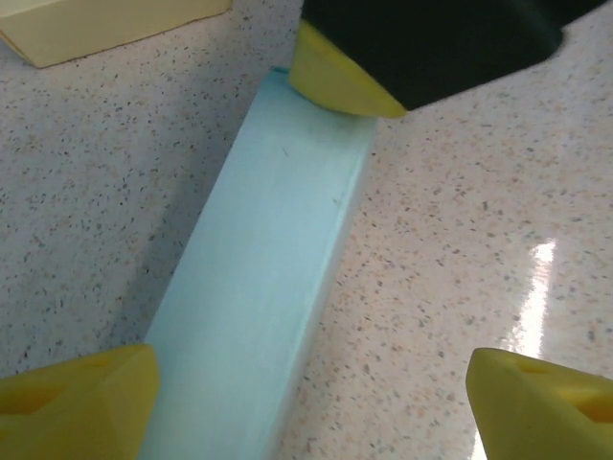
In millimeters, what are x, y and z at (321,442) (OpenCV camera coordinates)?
(7, 106, 184)

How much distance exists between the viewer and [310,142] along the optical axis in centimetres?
12.0

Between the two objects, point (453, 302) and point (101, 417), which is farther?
point (453, 302)

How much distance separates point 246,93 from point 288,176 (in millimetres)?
157

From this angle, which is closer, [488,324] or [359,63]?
[359,63]

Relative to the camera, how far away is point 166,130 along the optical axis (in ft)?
0.80

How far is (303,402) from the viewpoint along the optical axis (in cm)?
19.0

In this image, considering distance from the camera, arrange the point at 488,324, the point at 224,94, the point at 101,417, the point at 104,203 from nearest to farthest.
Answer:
the point at 101,417
the point at 488,324
the point at 104,203
the point at 224,94

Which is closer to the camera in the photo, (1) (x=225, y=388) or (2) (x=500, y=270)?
(1) (x=225, y=388)

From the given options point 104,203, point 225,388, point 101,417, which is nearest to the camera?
point 101,417

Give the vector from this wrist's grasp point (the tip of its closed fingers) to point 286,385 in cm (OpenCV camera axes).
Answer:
(-0.7, 0.9, 0.9)

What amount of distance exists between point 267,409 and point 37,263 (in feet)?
0.64

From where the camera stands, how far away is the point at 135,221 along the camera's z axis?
22.6cm

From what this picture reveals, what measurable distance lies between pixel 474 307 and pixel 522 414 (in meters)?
0.14

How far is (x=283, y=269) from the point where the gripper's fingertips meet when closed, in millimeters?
30

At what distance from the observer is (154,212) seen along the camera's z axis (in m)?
0.23

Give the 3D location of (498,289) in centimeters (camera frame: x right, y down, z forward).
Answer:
(10.5, 3.3, 20.2)

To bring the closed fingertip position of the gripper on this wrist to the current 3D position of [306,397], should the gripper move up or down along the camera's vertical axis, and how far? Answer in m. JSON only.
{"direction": "down", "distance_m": 0.052}

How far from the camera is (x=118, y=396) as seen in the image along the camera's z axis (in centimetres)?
7.8

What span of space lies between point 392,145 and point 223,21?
156 millimetres

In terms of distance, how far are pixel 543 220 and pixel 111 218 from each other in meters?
0.26

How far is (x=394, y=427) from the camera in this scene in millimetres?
184

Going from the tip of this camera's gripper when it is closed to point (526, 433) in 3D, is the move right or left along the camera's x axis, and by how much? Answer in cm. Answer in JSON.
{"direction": "right", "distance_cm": 4.0}

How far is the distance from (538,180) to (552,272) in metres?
0.06

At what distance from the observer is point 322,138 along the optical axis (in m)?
0.12

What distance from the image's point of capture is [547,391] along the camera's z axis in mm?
68

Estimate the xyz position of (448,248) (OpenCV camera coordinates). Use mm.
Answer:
(80, 11, 210)
